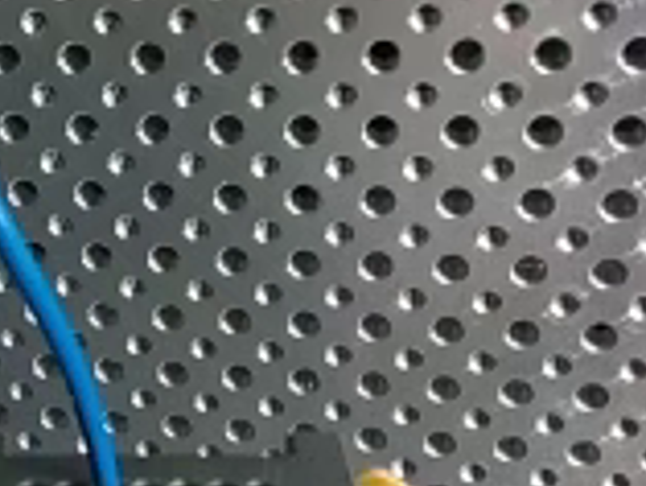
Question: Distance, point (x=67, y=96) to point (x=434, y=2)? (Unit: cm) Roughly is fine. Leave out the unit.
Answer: 10

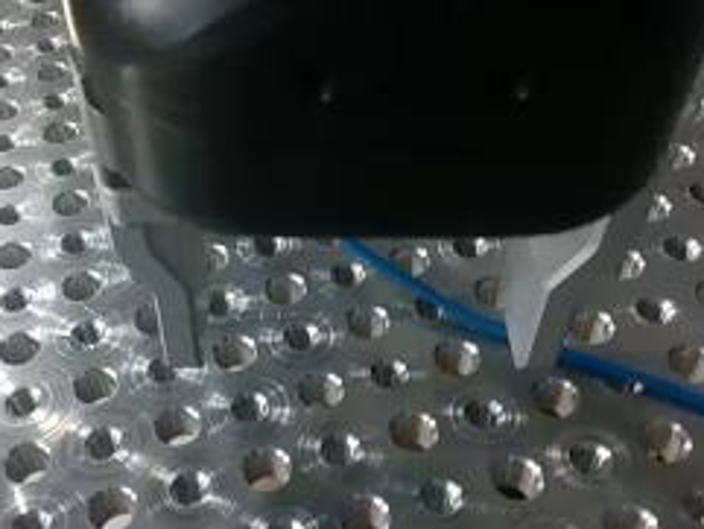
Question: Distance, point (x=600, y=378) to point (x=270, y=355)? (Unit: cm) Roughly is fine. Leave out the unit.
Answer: 6

